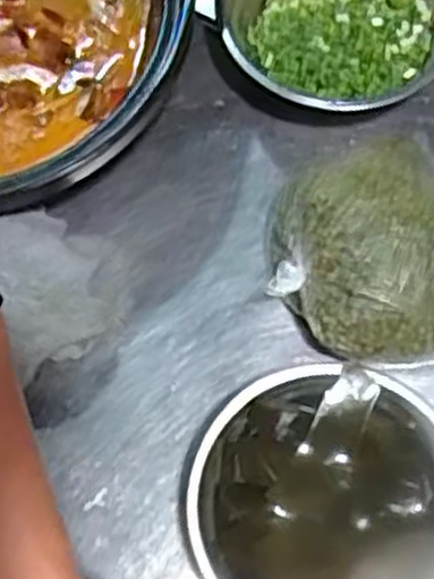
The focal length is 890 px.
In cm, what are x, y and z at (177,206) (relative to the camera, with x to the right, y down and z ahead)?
(-2.6, -5.4, 58.6)

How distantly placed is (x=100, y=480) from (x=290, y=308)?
0.515 feet

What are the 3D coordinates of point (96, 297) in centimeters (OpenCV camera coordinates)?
(-7.4, 0.5, 55.0)

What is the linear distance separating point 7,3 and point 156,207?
15.8 centimetres

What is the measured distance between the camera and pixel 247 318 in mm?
562

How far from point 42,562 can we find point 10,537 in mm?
18

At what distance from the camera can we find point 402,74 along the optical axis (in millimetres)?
589

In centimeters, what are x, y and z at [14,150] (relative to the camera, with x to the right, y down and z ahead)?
(-12.6, -8.7, 56.0)

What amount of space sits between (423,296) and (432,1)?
0.232 m

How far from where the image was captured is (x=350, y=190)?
508mm

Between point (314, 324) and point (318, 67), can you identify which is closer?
point (314, 324)

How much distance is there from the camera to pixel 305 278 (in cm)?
51.5

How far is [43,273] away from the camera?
1.768 ft

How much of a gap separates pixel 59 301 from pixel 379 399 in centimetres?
19.8

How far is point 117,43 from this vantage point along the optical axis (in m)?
0.564

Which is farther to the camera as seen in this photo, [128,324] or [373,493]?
[128,324]

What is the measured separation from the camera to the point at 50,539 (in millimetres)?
383

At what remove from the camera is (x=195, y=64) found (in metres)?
0.619

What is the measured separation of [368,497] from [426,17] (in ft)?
1.065

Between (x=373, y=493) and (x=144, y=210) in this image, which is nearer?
(x=373, y=493)

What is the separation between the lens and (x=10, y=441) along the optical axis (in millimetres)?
373
